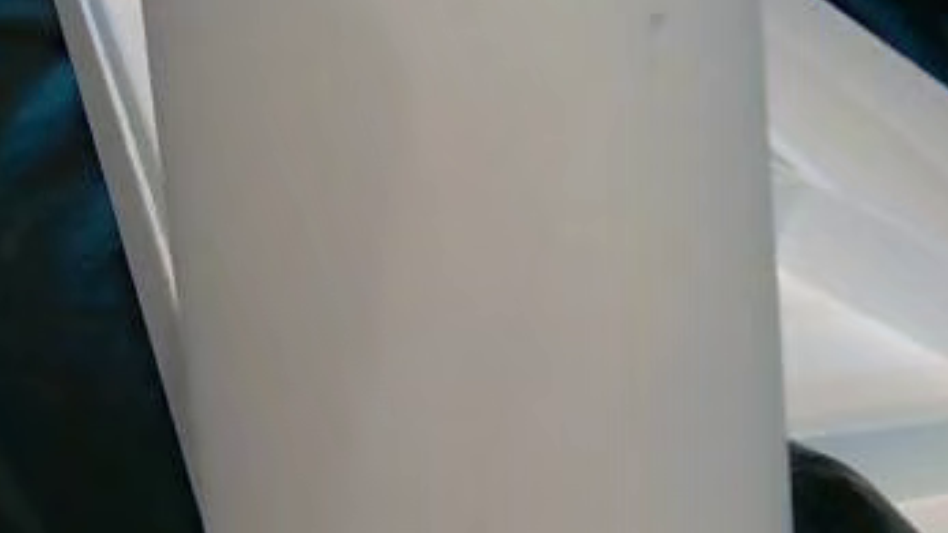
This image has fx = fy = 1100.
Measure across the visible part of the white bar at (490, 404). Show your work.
Actual size ≈ 3.4 cm
Edge pixels: (191, 422), (777, 388)
Apparent size = √((777 - 191)² + (422 - 388)²) = 587 px
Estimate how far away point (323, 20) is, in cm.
5.7
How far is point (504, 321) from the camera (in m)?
0.056
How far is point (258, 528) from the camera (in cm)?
6.1
